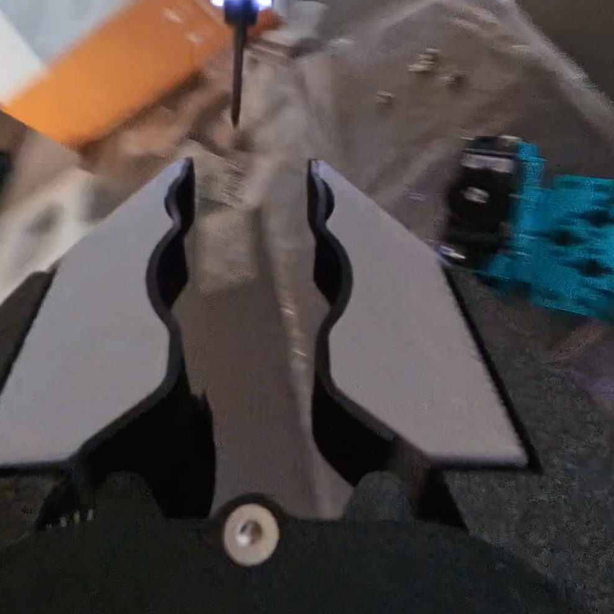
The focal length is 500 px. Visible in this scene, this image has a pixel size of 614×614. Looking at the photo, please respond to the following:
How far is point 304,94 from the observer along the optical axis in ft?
1.047

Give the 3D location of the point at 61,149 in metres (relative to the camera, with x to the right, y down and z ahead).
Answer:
(-0.279, -0.180, 0.513)

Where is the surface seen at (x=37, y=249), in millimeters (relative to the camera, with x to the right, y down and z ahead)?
(-260, -58, 451)

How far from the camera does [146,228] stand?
100 millimetres

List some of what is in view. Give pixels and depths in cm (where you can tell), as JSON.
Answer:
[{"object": "blue-and-black servo bracket", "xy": [551, 229], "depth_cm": 20.3}, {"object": "clear plastic sheet", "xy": [500, 81]}]

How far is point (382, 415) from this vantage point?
2.89 inches

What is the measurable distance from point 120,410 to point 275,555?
0.028 m

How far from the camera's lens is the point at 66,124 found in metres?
0.460

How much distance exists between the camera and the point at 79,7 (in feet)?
1.581

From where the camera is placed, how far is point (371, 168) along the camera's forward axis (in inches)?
10.69

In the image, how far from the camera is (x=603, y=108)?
21.5cm

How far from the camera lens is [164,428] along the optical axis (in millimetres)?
74

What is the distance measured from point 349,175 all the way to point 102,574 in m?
0.252
